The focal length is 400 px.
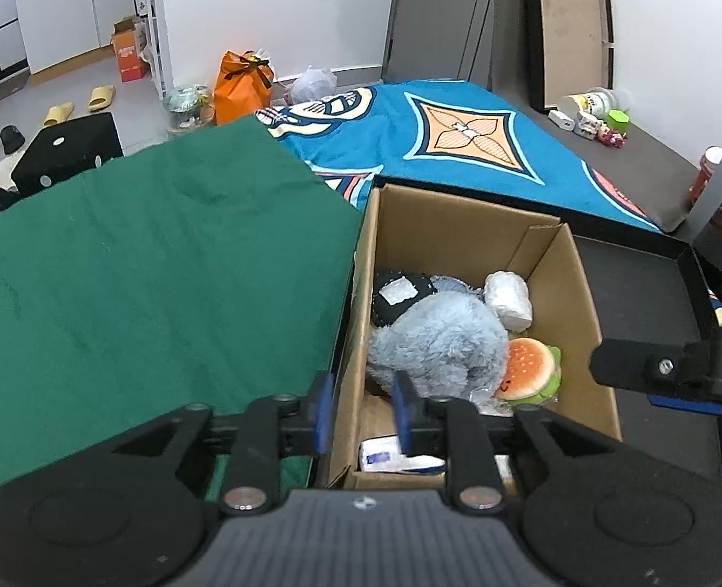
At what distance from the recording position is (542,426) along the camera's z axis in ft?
0.28

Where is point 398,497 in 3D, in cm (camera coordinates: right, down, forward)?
(0.6, 3.4, 6.1)

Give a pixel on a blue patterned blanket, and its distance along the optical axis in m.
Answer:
[434, 140], 0.509 m

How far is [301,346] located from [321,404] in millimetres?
211

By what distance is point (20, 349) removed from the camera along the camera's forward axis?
0.27m

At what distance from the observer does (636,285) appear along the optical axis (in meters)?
0.37

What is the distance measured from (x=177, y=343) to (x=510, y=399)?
0.845 feet

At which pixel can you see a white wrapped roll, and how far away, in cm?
[508, 299], 29.9 cm

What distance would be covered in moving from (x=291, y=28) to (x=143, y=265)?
1278 mm

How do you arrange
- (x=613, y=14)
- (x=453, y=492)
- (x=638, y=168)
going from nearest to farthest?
(x=453, y=492), (x=638, y=168), (x=613, y=14)

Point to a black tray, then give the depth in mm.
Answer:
(634, 280), 376 mm

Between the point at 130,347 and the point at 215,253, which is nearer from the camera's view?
the point at 130,347

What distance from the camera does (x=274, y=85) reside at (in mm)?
1267

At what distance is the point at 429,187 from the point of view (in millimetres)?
397

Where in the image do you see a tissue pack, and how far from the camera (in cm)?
(385, 456), 17.6 cm

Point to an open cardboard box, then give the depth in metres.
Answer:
[456,226], 0.296 metres

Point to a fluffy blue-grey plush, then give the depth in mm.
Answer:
(439, 340), 227 mm

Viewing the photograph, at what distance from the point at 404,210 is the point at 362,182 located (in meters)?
0.16

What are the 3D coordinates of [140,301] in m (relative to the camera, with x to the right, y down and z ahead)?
(-0.198, 0.008, 0.323)

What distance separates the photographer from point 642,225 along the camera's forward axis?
434 mm

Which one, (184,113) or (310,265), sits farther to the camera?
(184,113)

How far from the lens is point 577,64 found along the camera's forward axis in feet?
2.32

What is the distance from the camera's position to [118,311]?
31.4 cm
